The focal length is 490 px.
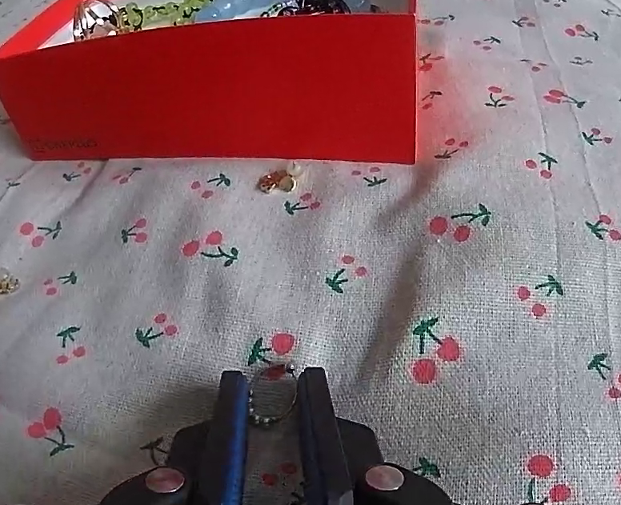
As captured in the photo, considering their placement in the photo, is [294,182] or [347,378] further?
[294,182]

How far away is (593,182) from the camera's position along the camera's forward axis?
14.7 centimetres

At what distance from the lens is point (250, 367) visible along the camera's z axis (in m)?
0.125

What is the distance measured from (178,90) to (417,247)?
0.098m

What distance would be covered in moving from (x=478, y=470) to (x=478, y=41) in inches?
7.82

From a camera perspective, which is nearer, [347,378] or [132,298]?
[347,378]

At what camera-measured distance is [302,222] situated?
0.516 feet

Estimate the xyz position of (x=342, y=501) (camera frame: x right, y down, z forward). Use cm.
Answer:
(0.5, 3.9, 7.0)

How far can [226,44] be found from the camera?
0.480 feet

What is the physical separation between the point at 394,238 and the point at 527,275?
0.136ft

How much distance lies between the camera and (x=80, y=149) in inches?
7.68

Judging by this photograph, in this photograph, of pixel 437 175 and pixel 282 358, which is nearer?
pixel 282 358

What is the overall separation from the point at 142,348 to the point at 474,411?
90 mm

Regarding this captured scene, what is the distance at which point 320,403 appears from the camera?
98mm

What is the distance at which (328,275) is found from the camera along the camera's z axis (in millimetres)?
142

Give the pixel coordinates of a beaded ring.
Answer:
(273, 398)

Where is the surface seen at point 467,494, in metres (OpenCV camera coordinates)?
(0.034, 0.050, 0.091)

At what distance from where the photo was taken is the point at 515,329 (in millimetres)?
120
